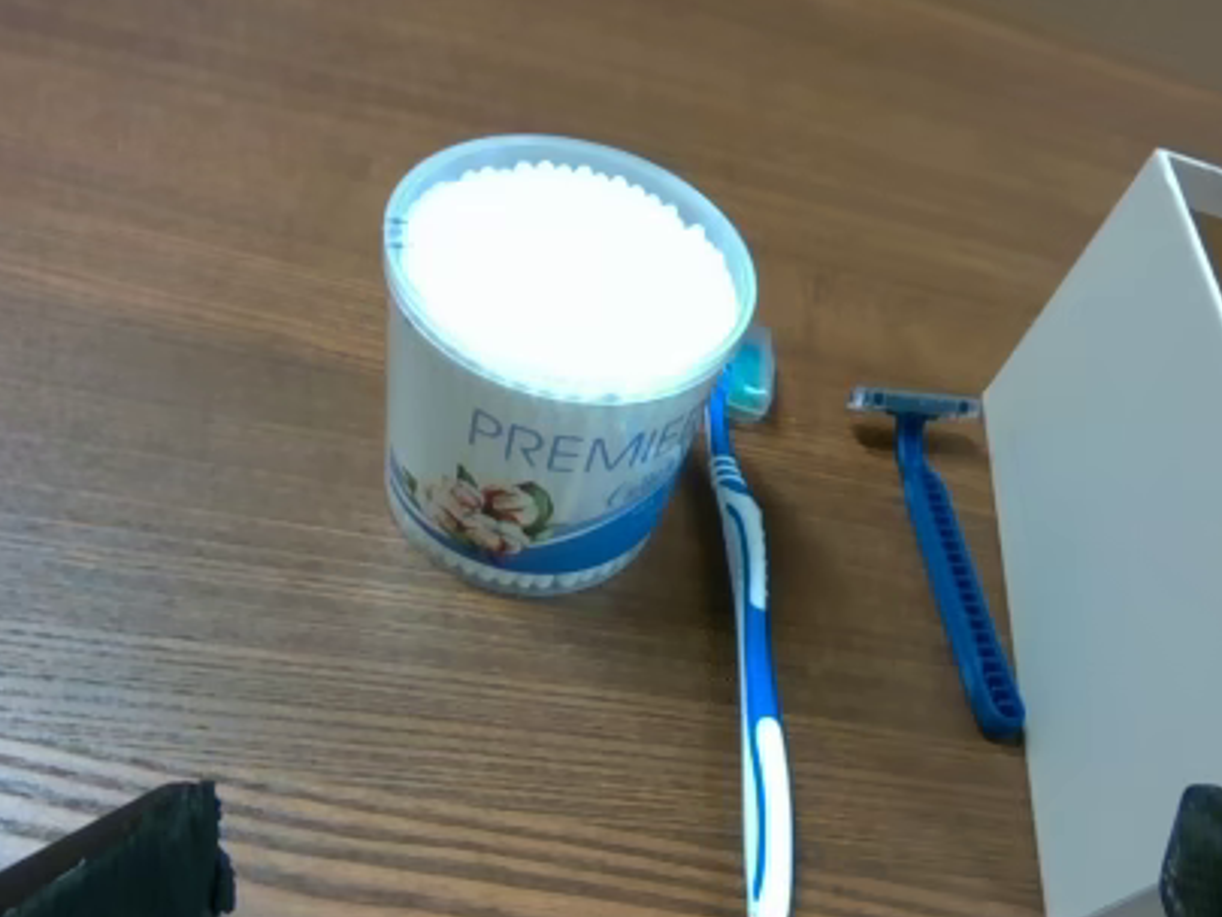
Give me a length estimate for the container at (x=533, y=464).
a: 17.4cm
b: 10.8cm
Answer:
b
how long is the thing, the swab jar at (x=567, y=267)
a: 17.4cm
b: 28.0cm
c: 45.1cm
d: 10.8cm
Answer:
d
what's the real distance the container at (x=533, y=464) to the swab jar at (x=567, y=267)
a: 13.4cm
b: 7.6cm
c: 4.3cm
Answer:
c
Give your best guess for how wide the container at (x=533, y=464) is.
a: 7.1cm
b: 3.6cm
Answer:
a
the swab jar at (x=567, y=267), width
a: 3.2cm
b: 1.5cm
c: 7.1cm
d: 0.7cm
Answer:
c
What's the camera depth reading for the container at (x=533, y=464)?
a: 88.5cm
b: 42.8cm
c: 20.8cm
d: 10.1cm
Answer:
c
